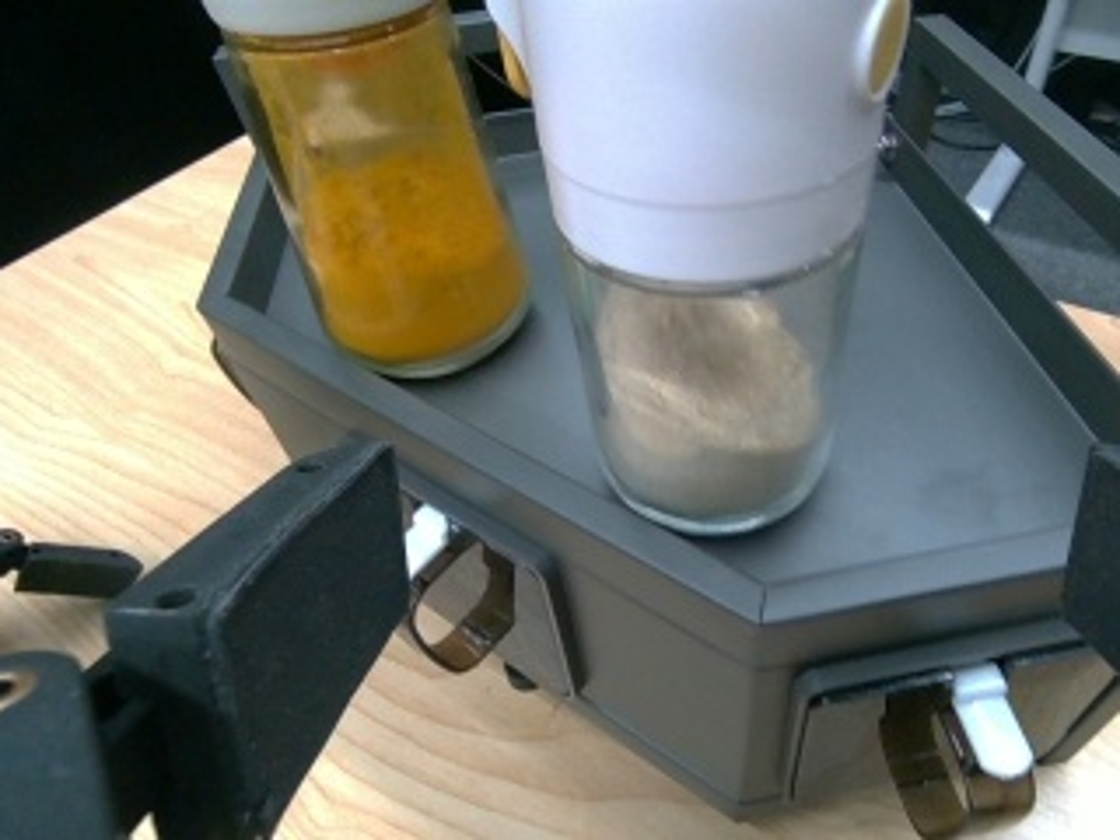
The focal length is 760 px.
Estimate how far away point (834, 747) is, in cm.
17.6
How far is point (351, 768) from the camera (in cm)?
24.0
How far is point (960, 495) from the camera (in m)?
0.178
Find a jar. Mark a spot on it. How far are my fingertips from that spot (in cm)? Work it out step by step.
Where the fingertips would meet: at (727, 464), depth: about 11.2 cm
Jar: at (355, 92), depth: about 16.9 cm
Forward = object depth - fingertip depth = 16.9 - 11.2 = 5.7 cm
Right of the fingertips: about -7.8 cm
Down from the fingertips: about -7.9 cm
Distance = sqrt(forward^2 + right^2 + down^2) = sqrt(5.7^2 + (-7.8)^2 + (-7.9)^2) = 12.5 cm
